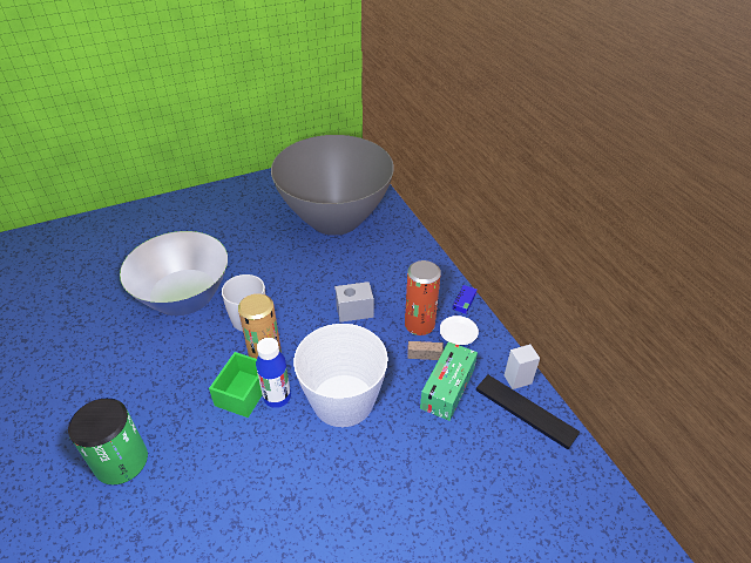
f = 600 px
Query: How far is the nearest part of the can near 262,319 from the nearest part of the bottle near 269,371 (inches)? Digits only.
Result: 1.1
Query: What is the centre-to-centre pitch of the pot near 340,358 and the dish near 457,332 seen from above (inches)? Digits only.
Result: 9.3
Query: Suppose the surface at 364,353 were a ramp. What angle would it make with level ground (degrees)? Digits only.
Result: 79
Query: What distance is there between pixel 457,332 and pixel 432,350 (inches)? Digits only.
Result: 3.1
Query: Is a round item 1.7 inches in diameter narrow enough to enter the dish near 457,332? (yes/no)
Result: Yes
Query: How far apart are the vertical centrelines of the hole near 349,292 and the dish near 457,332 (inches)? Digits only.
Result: 7.7
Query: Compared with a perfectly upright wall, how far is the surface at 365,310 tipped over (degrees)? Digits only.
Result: 0
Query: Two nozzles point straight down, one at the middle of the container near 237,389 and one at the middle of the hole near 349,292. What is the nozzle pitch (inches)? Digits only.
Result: 9.4
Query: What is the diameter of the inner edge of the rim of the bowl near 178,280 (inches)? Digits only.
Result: 7.1
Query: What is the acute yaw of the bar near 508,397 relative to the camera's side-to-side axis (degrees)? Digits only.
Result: 40
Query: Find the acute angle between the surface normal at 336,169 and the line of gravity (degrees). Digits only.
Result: 61
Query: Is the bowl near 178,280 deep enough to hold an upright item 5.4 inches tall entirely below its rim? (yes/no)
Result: No
